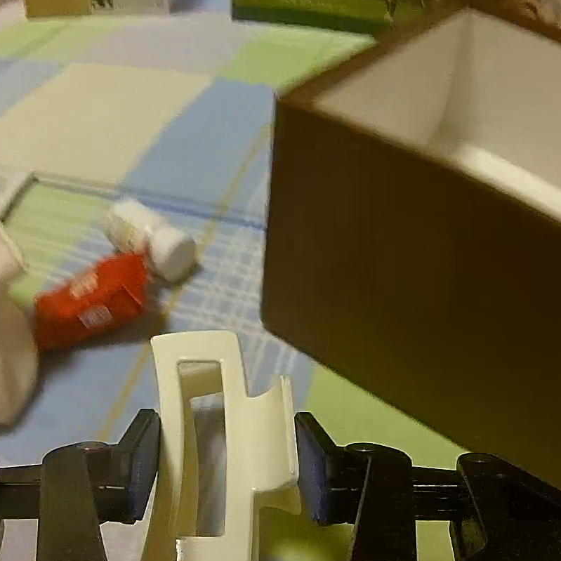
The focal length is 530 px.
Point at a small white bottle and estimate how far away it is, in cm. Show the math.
Position in the image: (150, 234)
Endpoints: (107, 212), (192, 268)
Apparent size = sqrt((192 - 107)**2 + (268 - 212)**2) = 102 px
True size ~ 5.4 cm
Depth = focal length * true size / apparent size = 530 * 5.4 / 102 = 28.1 cm
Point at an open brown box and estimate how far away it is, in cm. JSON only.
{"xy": [473, 317], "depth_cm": 16.3}
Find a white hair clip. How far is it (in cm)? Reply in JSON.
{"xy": [192, 348], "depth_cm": 15.9}
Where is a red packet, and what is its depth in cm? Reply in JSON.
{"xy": [94, 298], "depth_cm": 22.7}
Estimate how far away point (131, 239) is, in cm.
26.4
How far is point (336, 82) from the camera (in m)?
0.190
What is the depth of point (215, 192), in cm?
32.1
